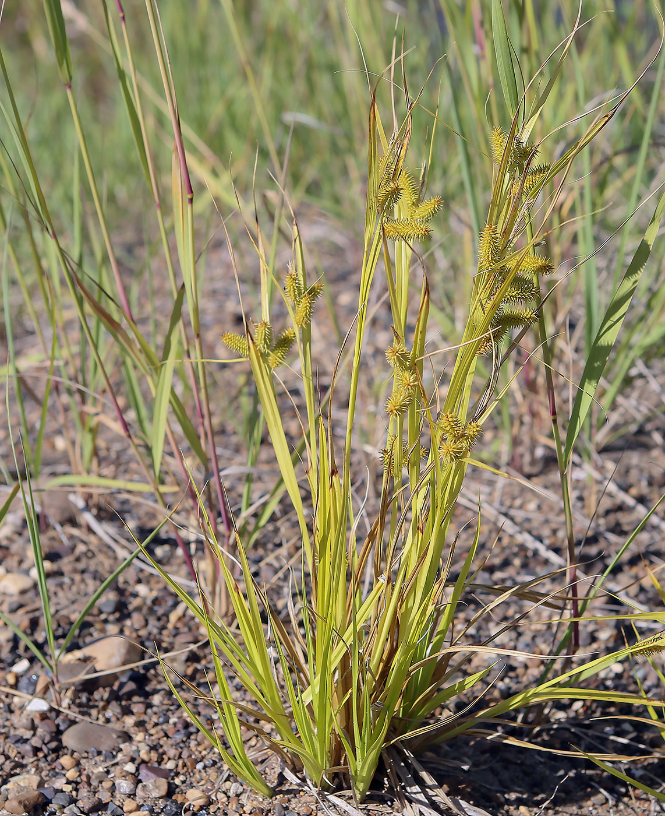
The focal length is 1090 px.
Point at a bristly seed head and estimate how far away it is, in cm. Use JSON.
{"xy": [407, 229], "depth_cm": 26.5}
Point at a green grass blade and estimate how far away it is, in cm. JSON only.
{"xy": [165, 383], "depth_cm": 35.3}
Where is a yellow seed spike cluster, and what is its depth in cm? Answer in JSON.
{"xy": [407, 205], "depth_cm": 27.5}
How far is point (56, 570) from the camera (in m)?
0.43
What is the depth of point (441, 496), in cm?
29.7
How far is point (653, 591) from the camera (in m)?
0.43
